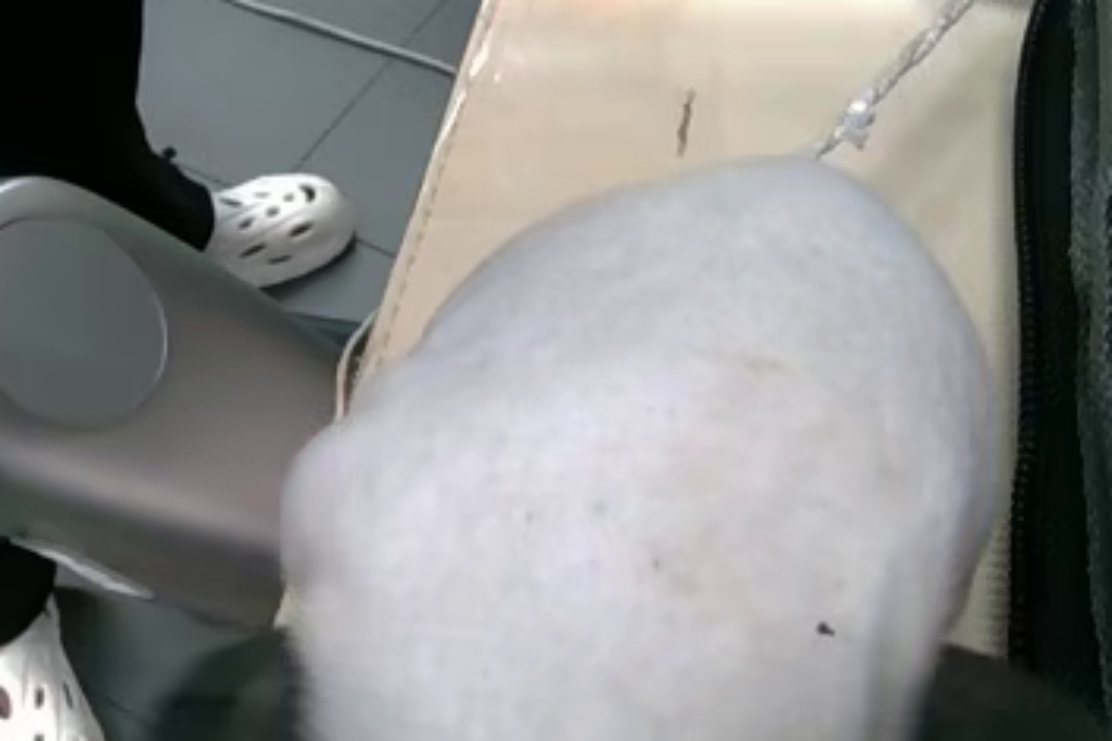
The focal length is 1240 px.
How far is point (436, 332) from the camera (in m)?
0.093
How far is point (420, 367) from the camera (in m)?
0.090
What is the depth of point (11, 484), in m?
0.294
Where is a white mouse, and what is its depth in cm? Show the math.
Pixel: (631, 550)
Opposite edges: (308, 710), (930, 666)
Size in the image = sqrt((930 - 308)^2 + (710 - 666)^2) = 624 px
True size: about 3.9 cm
Distance = focal length * true size / size in the image = 1240 * 3.9 / 624 = 7.8 cm
